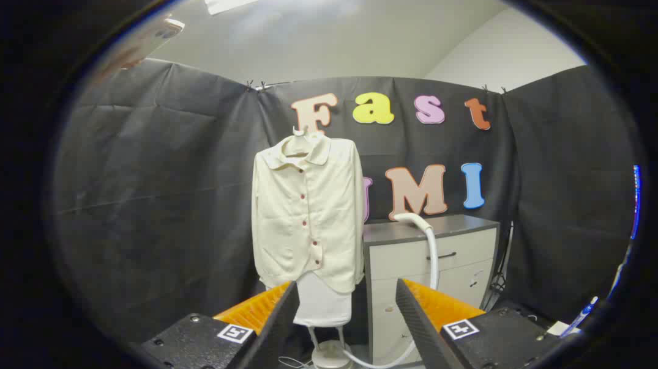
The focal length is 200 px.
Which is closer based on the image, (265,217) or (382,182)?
(265,217)

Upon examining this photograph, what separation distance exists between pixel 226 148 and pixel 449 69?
2217 millimetres

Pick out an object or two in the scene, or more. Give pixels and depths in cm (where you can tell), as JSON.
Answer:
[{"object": "hanger", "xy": [299, 139]}, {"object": "shirt", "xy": [306, 214], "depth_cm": 68.4}, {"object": "cabinet", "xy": [438, 256], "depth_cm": 55.2}]

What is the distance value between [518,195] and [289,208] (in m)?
1.380

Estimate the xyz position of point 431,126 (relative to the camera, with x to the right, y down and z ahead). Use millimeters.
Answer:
(580, -402, 1013)

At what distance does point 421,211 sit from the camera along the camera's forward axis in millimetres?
1000

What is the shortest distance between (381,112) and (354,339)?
1.666m

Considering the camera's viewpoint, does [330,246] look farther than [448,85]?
No

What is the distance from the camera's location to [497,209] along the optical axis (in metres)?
0.893

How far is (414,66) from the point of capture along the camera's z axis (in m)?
1.761

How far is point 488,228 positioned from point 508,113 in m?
1.071

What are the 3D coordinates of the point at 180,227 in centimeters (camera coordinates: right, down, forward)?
(-57.2, 16.3, 58.9)

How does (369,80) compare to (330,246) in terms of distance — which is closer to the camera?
(330,246)

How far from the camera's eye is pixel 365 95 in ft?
3.526

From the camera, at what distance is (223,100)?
0.863m

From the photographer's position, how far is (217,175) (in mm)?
804

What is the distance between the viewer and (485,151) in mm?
949

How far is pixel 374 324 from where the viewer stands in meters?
0.580
